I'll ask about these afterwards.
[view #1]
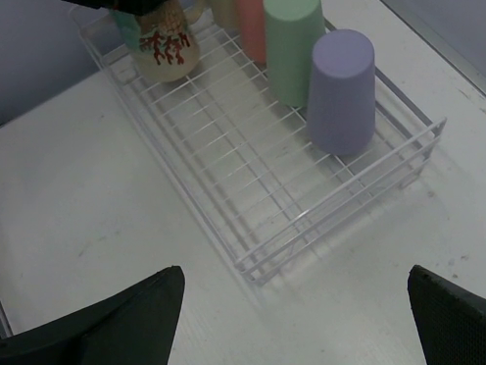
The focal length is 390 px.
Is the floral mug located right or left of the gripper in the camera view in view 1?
Left
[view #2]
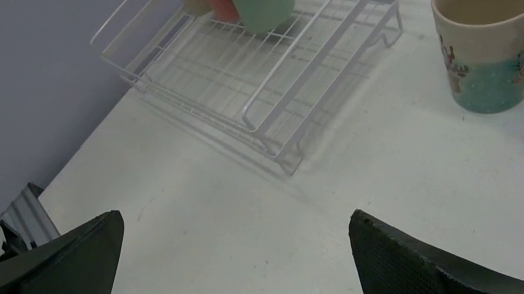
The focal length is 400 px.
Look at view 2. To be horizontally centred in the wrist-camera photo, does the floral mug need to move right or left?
Left
